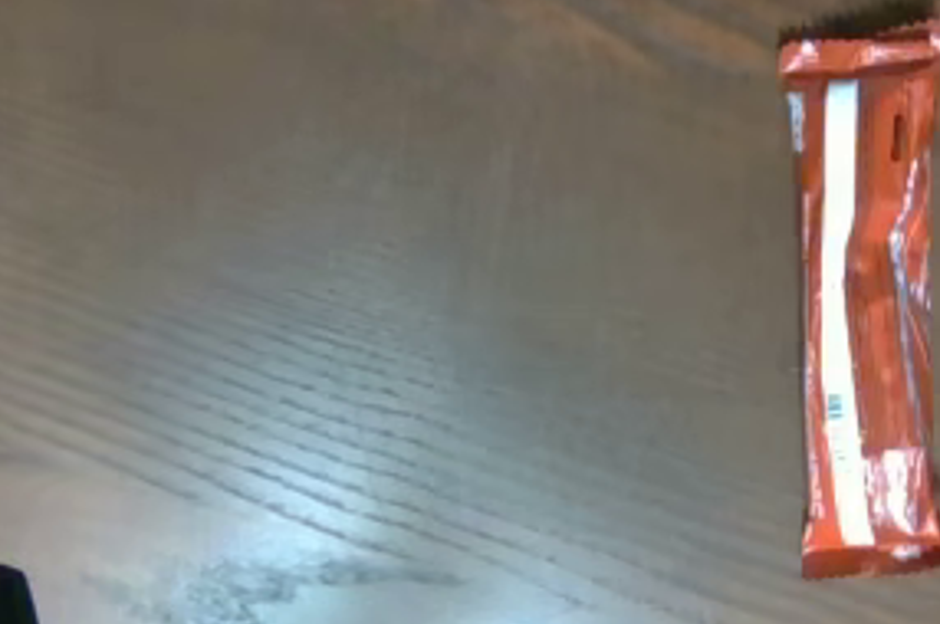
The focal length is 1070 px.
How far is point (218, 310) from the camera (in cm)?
35.5
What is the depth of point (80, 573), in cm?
36.1
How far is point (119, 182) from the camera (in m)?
0.350
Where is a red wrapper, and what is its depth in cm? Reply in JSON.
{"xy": [862, 83], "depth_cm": 34.2}
